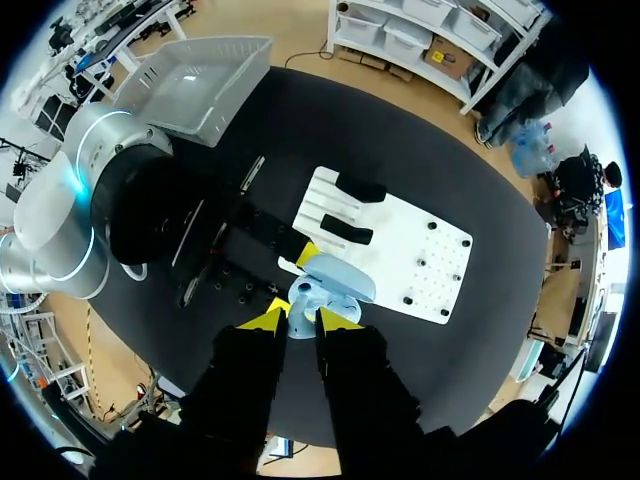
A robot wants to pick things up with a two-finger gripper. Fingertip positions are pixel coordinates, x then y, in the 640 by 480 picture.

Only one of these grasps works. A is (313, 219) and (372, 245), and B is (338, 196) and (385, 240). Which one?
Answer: A

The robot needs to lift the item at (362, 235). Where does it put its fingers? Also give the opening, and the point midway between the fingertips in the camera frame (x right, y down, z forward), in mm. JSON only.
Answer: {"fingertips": [[338, 245], [349, 217]], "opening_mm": 42, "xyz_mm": [49, -3, 284]}

